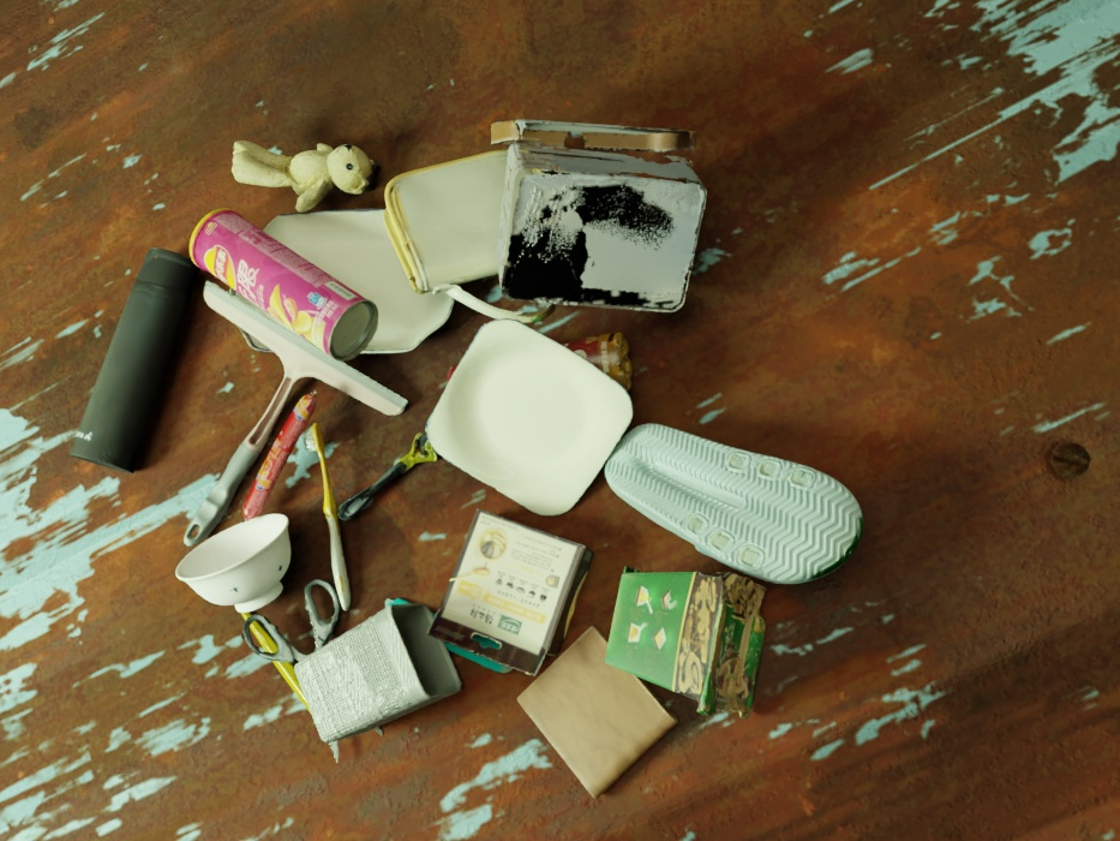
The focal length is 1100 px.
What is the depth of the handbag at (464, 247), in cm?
109.0
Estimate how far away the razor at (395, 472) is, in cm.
110.1
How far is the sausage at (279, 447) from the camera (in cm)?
111.8
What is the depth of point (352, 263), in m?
1.152
